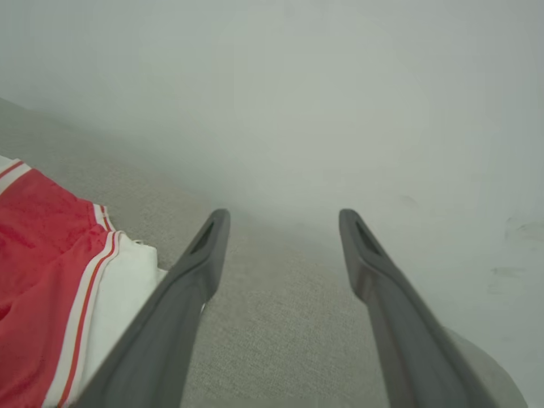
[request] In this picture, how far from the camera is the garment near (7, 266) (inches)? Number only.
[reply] 9.7
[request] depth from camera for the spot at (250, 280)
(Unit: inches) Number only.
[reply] 12.7
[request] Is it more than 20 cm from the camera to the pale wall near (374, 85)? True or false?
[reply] True.
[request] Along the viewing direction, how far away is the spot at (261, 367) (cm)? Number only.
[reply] 24.9
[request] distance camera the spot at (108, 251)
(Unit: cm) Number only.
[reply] 27.8
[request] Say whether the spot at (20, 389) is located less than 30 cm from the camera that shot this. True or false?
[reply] True.
